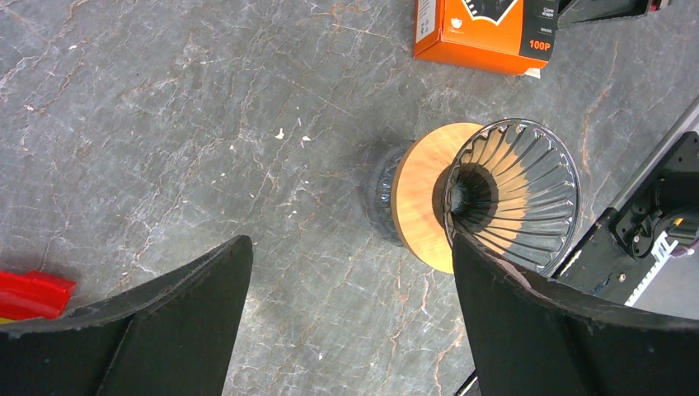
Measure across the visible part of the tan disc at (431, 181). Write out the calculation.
True size ≈ 10.1 cm
Edge pixels: (417, 256), (442, 127)
Size in pixels = √((442 − 417)² + (256 − 127)²) = 131 px
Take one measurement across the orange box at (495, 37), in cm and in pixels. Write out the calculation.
True size ≈ 14.1 cm
Edge pixels: (415, 37), (553, 37)
Size in pixels = 553 − 415 = 138 px
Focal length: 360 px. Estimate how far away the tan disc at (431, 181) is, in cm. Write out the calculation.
Depth = focal length × true size ÷ size in pixels = 360 × 10.1 ÷ 131 = 27.8 cm
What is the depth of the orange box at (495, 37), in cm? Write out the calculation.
Depth = focal length × true size ÷ size in pixels = 360 × 14.1 ÷ 138 = 36.8 cm
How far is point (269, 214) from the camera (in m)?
0.342
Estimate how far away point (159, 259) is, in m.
0.316
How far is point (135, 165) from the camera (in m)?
0.306
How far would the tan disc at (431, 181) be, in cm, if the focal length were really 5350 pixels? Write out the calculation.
Depth = focal length × true size ÷ size in pixels = 5350 × 10.1 ÷ 131 = 412.5 cm
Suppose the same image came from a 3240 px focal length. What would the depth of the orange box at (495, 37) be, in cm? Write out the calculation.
Depth = focal length × true size ÷ size in pixels = 3240 × 14.1 ÷ 138 = 331.0 cm
